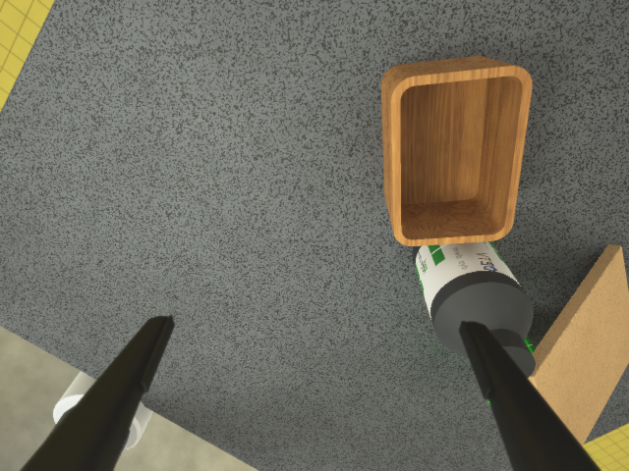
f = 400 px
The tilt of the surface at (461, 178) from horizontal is 0°.
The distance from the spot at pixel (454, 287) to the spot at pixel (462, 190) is 0.08m.
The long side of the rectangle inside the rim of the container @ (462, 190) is 0.09m.
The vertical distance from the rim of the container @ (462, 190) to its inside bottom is 0.05m.
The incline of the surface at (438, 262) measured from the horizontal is 90°.
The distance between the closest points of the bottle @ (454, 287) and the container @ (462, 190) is 0.01m.
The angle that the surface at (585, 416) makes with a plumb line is 48°.
